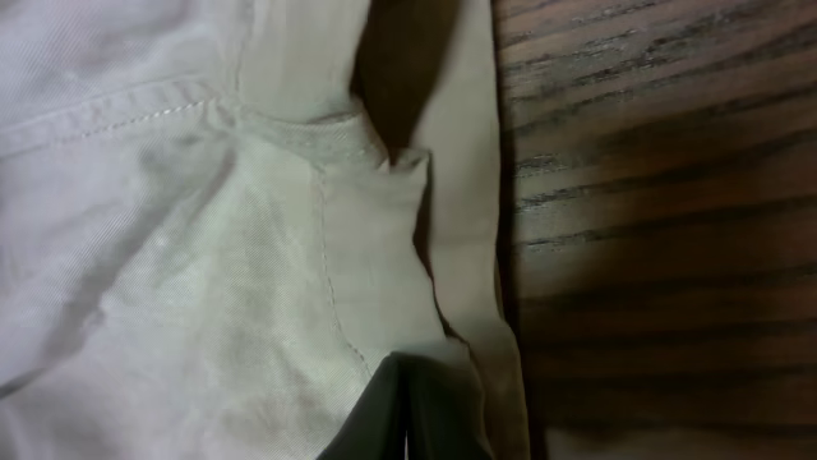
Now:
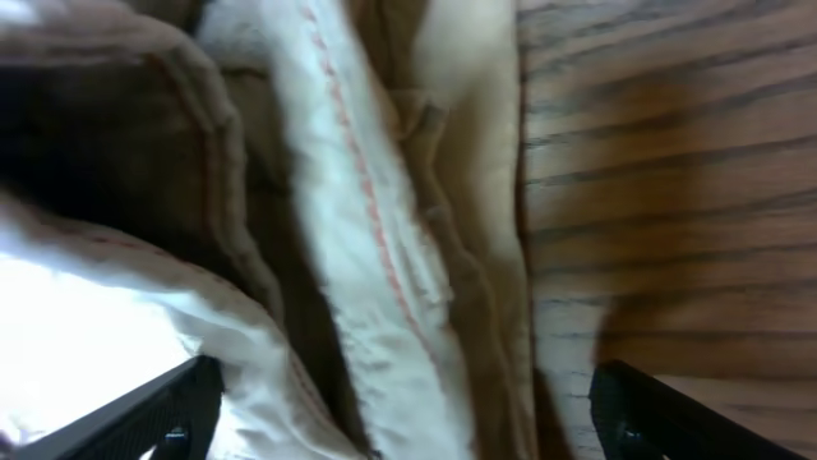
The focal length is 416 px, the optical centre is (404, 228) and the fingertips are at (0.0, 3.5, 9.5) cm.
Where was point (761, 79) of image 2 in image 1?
[795, 123]
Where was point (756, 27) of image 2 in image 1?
[780, 67]
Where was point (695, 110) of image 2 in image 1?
[722, 159]
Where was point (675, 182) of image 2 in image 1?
[707, 239]
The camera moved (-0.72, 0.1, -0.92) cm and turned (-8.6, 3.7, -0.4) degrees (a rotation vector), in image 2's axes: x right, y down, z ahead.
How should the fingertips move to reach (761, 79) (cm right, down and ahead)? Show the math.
Match in image 1: (795, 123)
Lens distortion: small
Corrected for the turn = (795, 123) rotated by (8.6, -3.7, 0.4) degrees = (765, 64)
Parallax in y = 64 − 79 = -15 px
Pixels from centre = 64 − 228 = -164 px
Depth = (focal length × move down − pixels from centre × move ahead) ÷ parallax = (416 × 0.1 − (-164) × (-0.92)) ÷ (-15) = (41.6 − 150.88) ÷ (-15) = -109.28 ÷ (-15) = 7.3 cm
Right of the camera = (x − centre x) × depth ÷ focal length = (761 − 404) × 7.3 ÷ 416 = 6.3 cm
Down from the camera = (y − centre y) × depth ÷ focal length = (79 − 228) × 7.3 ÷ 416 = -2.6 cm
From the fingertips = (right, down, depth) − fingertips = (6.3, -2.6, 7.3) − (0.0, 3.5, 9.5) = (6.3, -6.1, -2.2) cm
Between the fingers? no
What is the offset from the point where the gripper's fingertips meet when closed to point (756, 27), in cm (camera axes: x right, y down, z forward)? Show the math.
Match in image 1: (780, 67)
Lens distortion: small
Corrected for the turn = (780, 67) rotated by (8.6, -3.7, 0.4) degrees = (759, 5)
Parallax in y = 5 − 27 = -22 px
Pixels from centre = 5 − 228 = -223 px
Depth = (focal length × move down − pixels from centre × move ahead) ÷ parallax = (416 × 0.1 − (-223) × (-0.92)) ÷ (-22) = (41.6 − 205.16) ÷ (-22) = -163.56 ÷ (-22) = 7.4 cm
Right of the camera = (x − centre x) × depth ÷ focal length = (756 − 404) × 7.4 ÷ 416 = 6.3 cm
Down from the camera = (y − centre y) × depth ÷ focal length = (27 − 228) × 7.4 ÷ 416 = -3.6 cm
From the fingertips = (right, down, depth) − fingertips = (6.3, -3.6, 7.4) − (0.0, 3.5, 9.5) = (6.3, -7.1, -2.1) cm
Between the fingers? no
